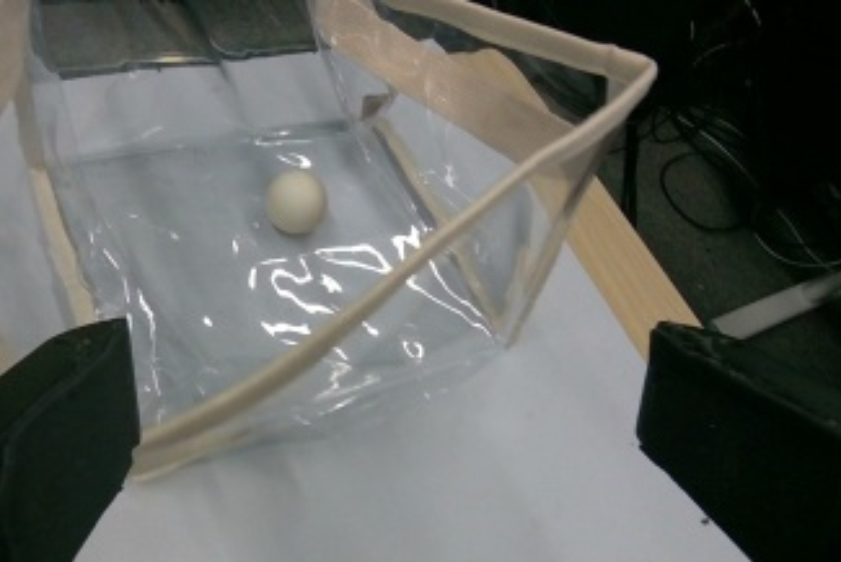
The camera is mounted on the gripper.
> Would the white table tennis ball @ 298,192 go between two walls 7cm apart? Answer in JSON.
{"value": true}
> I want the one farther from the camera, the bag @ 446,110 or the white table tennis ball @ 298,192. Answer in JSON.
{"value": "white table tennis ball"}
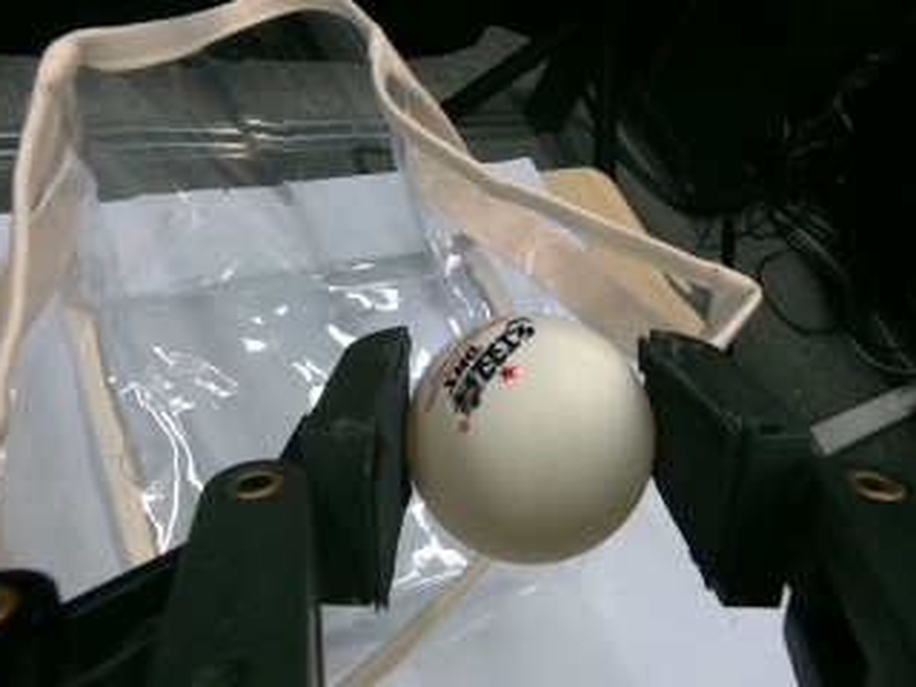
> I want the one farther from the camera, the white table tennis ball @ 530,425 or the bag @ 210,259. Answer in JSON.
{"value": "bag"}
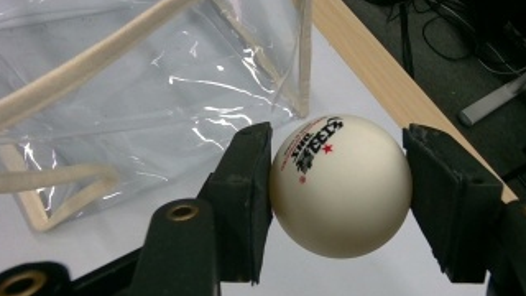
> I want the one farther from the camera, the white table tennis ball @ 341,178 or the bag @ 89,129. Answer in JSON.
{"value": "bag"}
